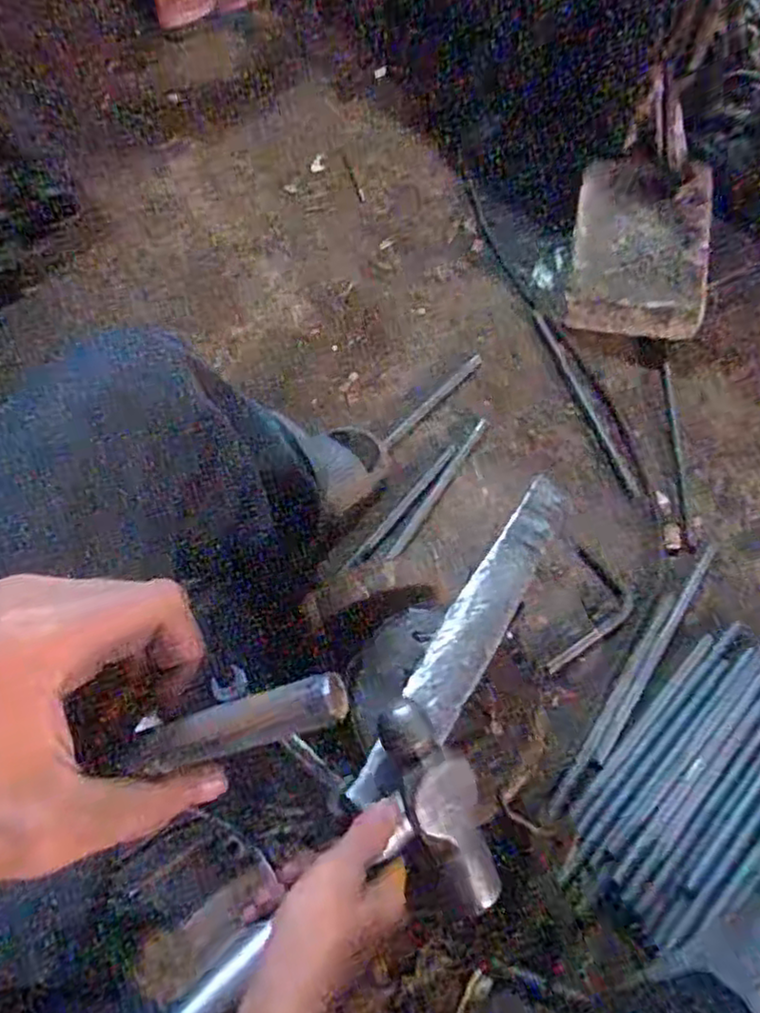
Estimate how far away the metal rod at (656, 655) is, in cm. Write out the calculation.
Edges: (710, 546), (592, 762)
True size ≈ 31.4 cm
Size in the image = √((710 - 592)² + (762 - 546)²) = 246 px
Focal length ≈ 670 px
Distance = focal length × true size / size in the image = 670 × 31.4 / 246 = 85.5 cm
